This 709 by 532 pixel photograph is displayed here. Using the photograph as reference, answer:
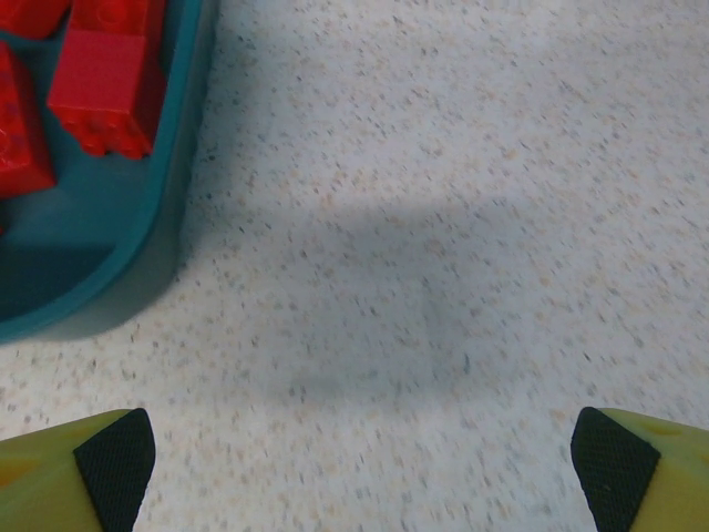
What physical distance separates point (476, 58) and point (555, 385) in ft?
0.589

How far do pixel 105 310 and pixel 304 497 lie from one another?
0.331 ft

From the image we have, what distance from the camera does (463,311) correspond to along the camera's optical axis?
0.198 meters

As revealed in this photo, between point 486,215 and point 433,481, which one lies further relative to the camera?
point 486,215

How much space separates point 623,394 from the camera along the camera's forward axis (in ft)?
0.642

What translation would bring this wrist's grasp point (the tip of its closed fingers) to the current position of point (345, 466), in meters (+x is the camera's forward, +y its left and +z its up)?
(0.080, 0.006, -0.044)

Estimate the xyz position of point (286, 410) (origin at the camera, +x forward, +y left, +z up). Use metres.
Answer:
(0.177, 0.028, -0.057)

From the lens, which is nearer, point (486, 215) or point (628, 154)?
point (486, 215)

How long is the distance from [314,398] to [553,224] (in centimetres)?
14.4

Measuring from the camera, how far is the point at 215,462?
0.551 feet

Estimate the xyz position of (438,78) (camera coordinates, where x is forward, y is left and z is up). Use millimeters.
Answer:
(236, -45, 105)

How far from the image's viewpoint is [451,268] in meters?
0.204

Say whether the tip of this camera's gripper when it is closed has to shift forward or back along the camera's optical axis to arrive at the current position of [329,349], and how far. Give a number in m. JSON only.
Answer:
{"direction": "forward", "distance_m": 0.093}

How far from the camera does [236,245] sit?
0.638 ft

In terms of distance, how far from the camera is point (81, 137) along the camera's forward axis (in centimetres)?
18.1

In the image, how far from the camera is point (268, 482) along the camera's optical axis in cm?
16.8

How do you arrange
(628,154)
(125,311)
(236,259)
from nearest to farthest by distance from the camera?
1. (125,311)
2. (236,259)
3. (628,154)

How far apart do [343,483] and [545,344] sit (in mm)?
108

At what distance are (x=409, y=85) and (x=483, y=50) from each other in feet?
0.175

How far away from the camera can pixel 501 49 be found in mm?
247

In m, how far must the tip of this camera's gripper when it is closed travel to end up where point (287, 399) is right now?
0.092

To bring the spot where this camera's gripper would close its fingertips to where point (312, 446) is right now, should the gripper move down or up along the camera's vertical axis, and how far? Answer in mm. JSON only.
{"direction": "down", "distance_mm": 36}

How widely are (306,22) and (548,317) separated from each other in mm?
200

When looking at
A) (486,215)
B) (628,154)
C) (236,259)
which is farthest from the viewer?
(628,154)

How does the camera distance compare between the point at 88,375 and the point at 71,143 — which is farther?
the point at 71,143

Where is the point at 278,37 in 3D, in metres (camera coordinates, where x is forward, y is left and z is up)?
(0.231, 0.042, 0.125)

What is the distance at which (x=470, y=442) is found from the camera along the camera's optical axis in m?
0.182
